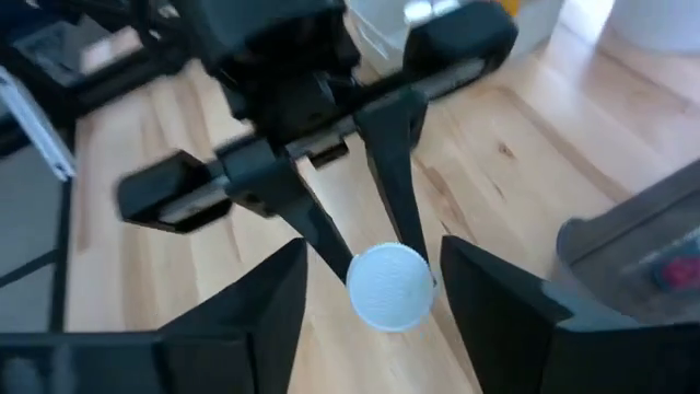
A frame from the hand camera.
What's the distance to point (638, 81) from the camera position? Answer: 0.314 metres
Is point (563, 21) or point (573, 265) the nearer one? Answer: point (573, 265)
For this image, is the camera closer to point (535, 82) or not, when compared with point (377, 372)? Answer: no
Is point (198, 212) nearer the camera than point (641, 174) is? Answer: yes
